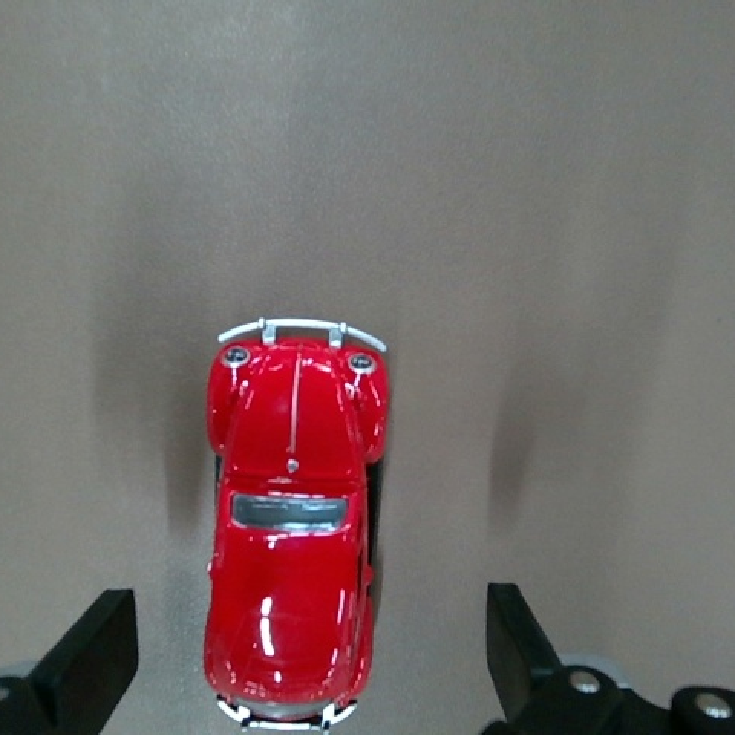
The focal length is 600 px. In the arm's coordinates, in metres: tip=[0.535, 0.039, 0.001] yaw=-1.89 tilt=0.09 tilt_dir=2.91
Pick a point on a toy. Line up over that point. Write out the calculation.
Toy: at (290, 538)
Spot straight below the gripper: (315, 598)
Gap right in the picture: about -0.003 m
Gap up in the picture: about 0.028 m
Picture right, in the arm's axes = (cos(yaw), sin(yaw)) = (cos(-1.89), sin(-1.89)) = (-0.314, -0.949)
Picture up, in the arm's axes = (-sin(yaw), cos(yaw)) = (0.949, -0.314)
Move = gap right * picture right + gap up * picture up = -0.003 * (-0.314, -0.949) + 0.028 * (0.949, -0.314) = (0.028, -0.006) m
Goal = tip + move = (0.535, 0.039) + (0.028, -0.006) = (0.563, 0.033) m
Distance to move = sqrt(0.028^2 + (-0.006)^2) = 0.029 m
Lined up already (within 0.02 m)? 0.029 >= 0.02, so no
